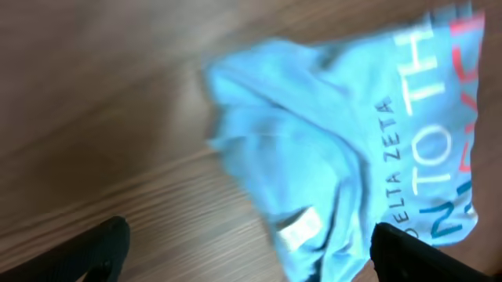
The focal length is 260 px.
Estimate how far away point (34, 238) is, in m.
0.186
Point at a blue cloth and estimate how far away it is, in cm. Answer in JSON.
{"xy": [342, 140], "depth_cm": 20.7}
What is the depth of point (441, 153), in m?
0.226
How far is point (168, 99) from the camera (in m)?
0.192
